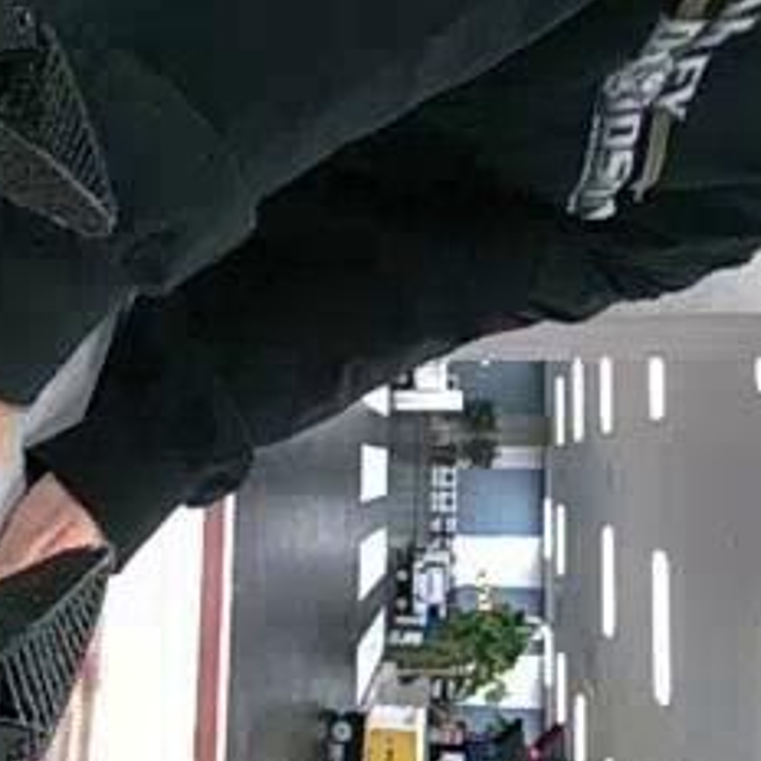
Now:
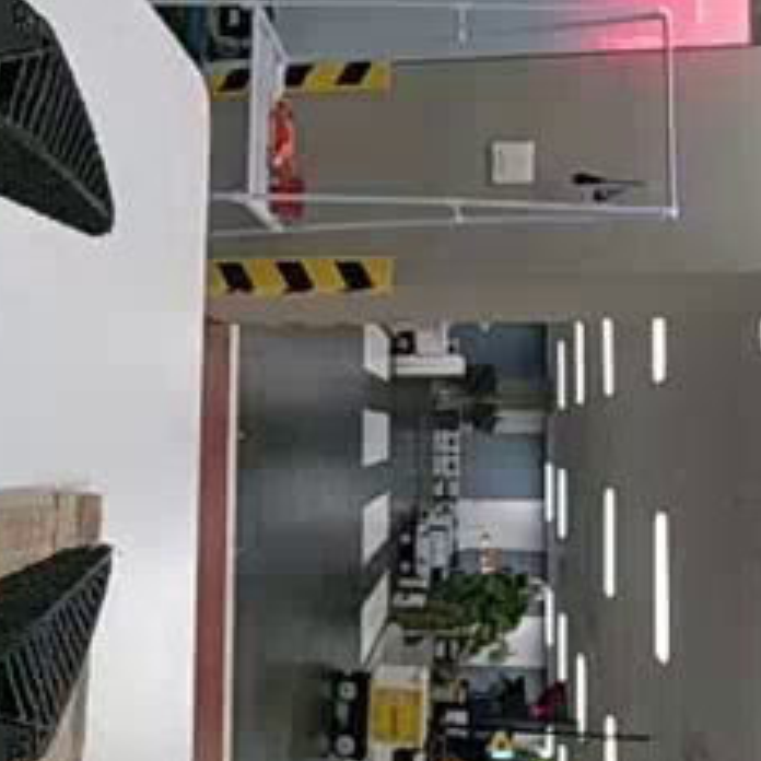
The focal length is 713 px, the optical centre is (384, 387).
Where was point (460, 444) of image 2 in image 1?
[458, 480]
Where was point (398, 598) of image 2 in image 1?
[394, 636]
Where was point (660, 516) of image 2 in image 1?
[659, 555]
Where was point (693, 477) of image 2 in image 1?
[692, 515]
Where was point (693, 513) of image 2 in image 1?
[693, 552]
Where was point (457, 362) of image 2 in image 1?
[456, 397]
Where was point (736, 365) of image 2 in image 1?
[733, 405]
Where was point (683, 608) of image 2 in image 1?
[683, 649]
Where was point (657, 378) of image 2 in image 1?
[655, 417]
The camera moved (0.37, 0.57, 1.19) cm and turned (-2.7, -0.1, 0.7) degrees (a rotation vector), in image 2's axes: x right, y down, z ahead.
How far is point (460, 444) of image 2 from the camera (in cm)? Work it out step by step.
Same point in image 1: (458, 480)
Lens distortion: small
Without the rotation = (458, 480) rotated by (2.7, 0.1, -0.7) degrees = (460, 445)
Parallax in y = 445 - 444 = 1 px, too small to triangulate
Depth ≈ 1075.8 cm
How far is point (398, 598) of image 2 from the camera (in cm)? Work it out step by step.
Same point in image 1: (394, 636)
Lens distortion: small
Without the rotation = (394, 636) rotated by (2.7, 0.1, -0.7) degrees = (398, 599)
Parallax in y = 599 - 598 = 1 px, too small to triangulate
Depth ≈ 908.6 cm
